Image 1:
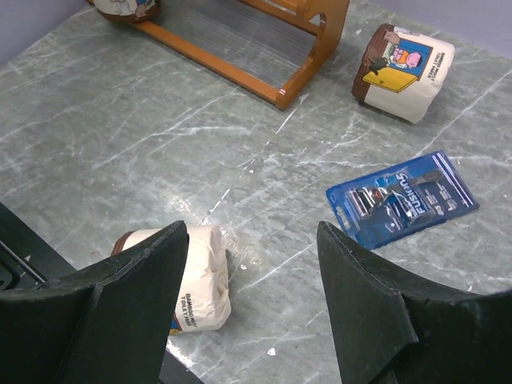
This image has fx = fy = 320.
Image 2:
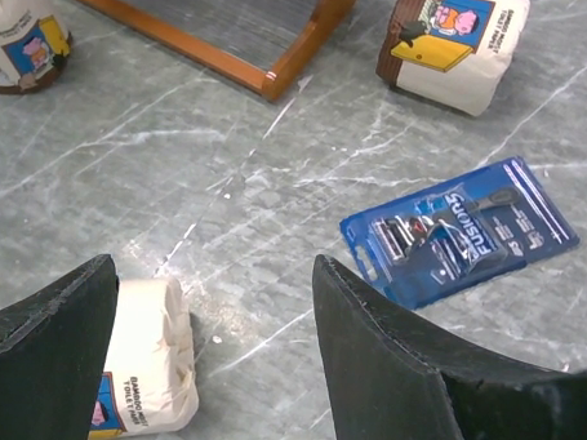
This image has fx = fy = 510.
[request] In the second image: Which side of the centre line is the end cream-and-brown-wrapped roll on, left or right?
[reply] right
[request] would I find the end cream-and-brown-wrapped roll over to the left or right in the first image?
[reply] right
